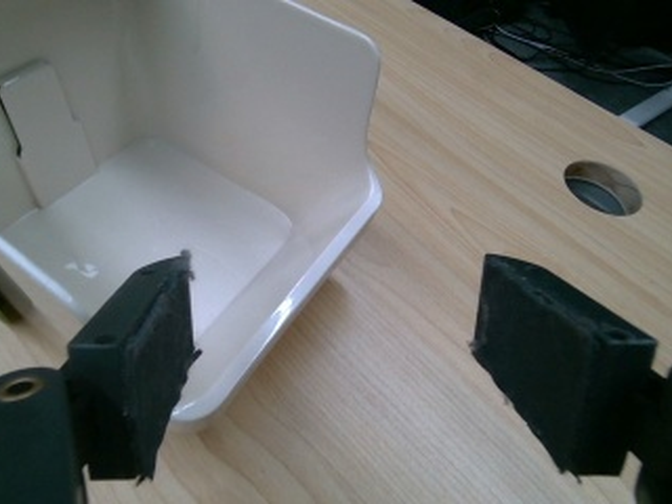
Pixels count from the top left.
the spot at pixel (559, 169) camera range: 32.0 cm
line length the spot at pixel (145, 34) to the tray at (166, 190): 8.1 cm
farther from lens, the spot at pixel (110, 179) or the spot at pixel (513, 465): the spot at pixel (110, 179)
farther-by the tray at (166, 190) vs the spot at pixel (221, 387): 11.4 cm
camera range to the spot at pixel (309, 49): 18.6 cm
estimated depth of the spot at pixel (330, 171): 22.0 cm
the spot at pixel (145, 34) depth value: 22.5 cm
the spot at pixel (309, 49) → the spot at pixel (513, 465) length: 19.3 cm
